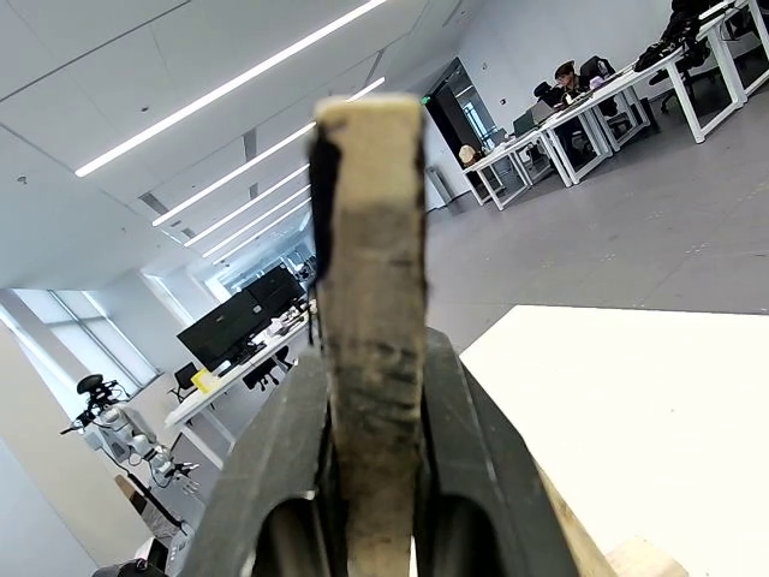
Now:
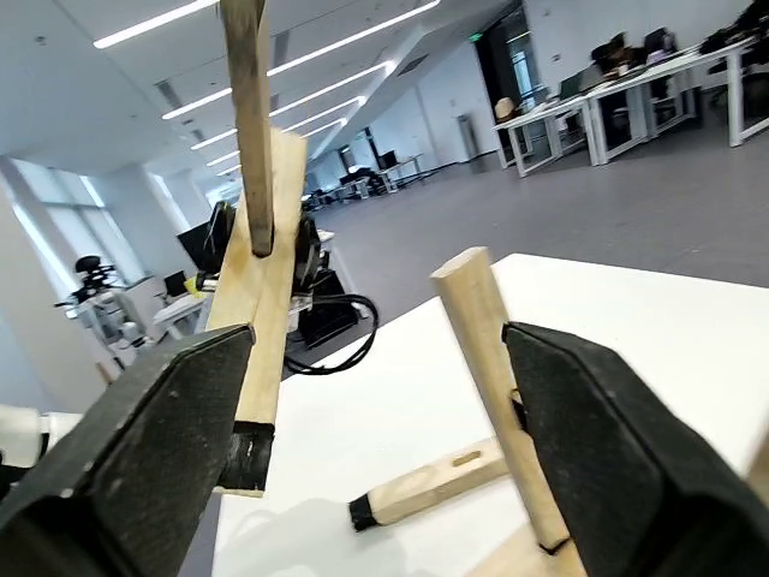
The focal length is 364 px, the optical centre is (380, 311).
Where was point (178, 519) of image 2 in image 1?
on the gripper
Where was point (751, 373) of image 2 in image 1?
out of view
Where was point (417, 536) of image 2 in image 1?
out of view
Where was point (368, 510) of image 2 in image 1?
out of view
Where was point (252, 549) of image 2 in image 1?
out of view
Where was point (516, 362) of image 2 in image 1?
on the gripper
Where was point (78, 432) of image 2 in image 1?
on the gripper
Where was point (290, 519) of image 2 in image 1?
out of view
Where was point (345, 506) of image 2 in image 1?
out of view
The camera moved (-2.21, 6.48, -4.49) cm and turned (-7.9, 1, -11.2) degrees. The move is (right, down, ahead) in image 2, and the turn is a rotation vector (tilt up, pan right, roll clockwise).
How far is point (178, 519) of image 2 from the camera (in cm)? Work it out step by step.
Same point in image 1: it moves with the camera, so can't triangulate
Depth by eye: about 6.7 cm
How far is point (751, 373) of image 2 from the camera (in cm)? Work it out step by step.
Same point in image 1: out of view, so can't triangulate
Depth by eye: about 34.1 cm
